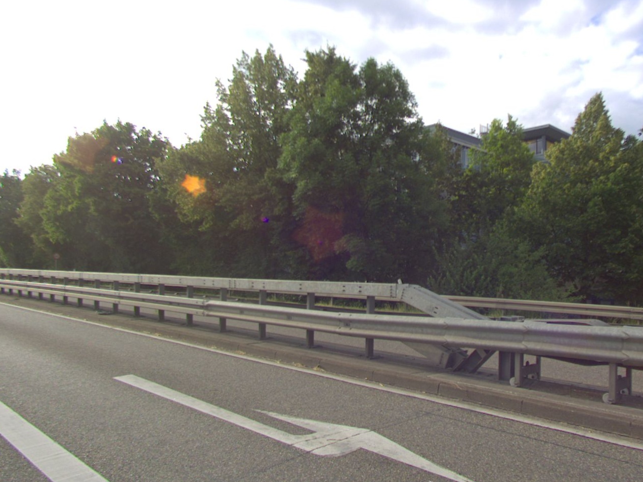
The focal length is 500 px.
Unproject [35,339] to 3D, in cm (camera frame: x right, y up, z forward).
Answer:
(-552, -187, 1042)

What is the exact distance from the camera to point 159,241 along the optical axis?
41.9 metres

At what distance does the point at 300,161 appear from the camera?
22.4 meters

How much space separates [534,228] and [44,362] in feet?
69.5

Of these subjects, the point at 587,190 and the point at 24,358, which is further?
the point at 587,190

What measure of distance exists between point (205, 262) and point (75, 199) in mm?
17194

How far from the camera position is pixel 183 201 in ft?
101

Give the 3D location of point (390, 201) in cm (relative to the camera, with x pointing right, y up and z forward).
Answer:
(300, 166, 2146)

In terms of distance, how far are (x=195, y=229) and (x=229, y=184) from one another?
21.7 ft

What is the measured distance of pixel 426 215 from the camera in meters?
25.8

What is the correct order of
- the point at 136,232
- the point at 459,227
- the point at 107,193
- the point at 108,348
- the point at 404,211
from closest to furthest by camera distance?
the point at 108,348 → the point at 404,211 → the point at 459,227 → the point at 136,232 → the point at 107,193

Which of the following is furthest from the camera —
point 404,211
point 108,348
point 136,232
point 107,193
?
point 107,193

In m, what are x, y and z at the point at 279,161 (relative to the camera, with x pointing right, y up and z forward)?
(-2.16, 4.09, 27.30)

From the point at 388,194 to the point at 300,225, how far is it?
5.91 metres

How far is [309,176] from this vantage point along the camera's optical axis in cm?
2231

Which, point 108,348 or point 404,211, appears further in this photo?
point 404,211

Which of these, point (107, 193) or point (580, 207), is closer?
point (580, 207)

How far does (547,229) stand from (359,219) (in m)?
9.95

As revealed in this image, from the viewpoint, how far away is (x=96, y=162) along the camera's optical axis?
4454 centimetres

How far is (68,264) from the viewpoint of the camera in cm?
5523

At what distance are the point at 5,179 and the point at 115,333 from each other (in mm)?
66686

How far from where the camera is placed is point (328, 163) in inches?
863

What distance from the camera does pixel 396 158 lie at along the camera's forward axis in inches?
963
